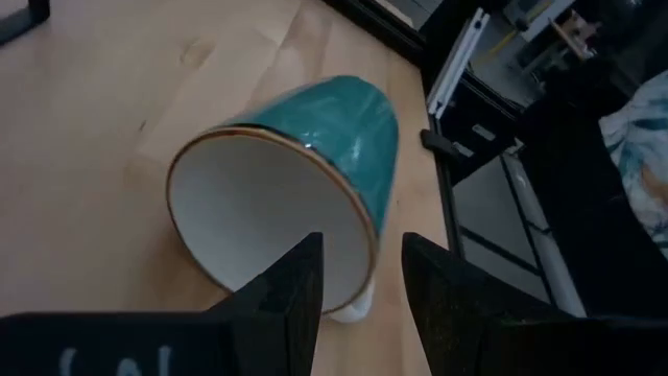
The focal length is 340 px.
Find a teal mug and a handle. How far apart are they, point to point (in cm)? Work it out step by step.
Teal mug: at (282, 175), depth ≈ 12.5 cm
Handle: at (358, 313), depth ≈ 20.0 cm
Gap across the image ≈ 8.5 cm
Depth gap = 20.0 − 12.5 = 7.5 cm
Distance = √(gap across the image² + depth gap²) = √(8.5² + 7.5²) = 11.3 cm
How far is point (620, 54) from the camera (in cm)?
48.0
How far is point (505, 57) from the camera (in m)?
5.016
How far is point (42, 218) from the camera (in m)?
0.145
